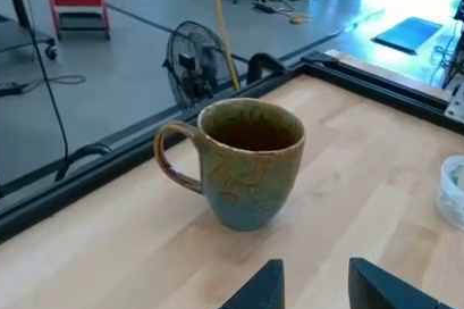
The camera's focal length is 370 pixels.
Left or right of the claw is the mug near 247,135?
left
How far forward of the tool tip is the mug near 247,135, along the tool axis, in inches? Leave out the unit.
12.0
